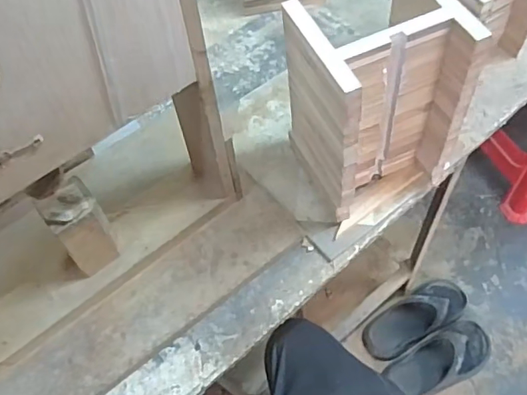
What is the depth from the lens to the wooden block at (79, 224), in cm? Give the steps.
Edges: (45, 177), (108, 265)
Physical size across the line of sight: about 12.8 cm
Size in pixels = sqrt((108 - 45)^2 + (265 - 177)^2) = 108 px
Focal length: about 520 px
Depth = focal length * physical size / size in pixels = 520 * 12.8 / 108 = 61.6 cm
